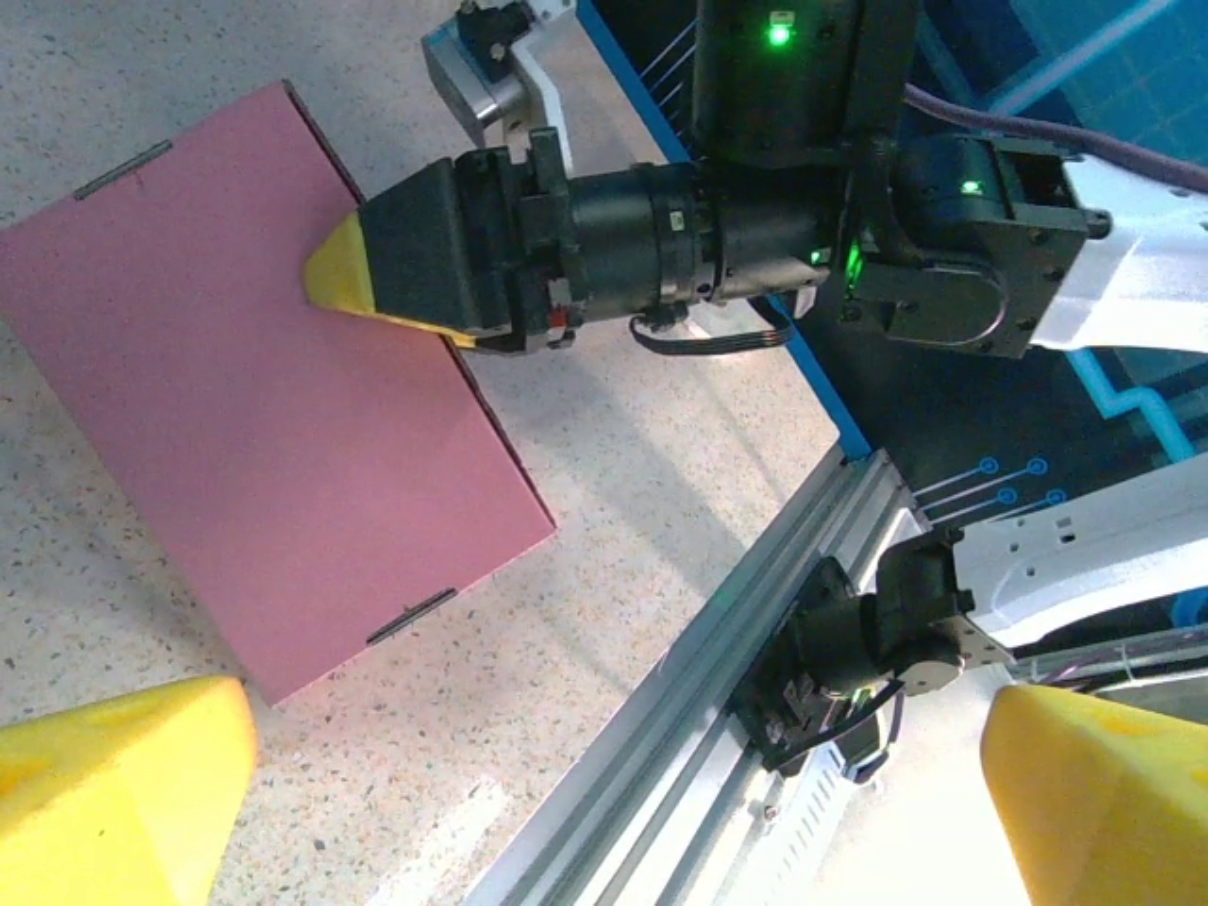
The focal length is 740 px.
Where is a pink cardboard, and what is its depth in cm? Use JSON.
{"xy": [312, 457], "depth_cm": 27.2}
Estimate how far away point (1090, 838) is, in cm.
7.3
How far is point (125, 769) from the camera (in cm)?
7.1
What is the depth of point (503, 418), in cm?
45.2
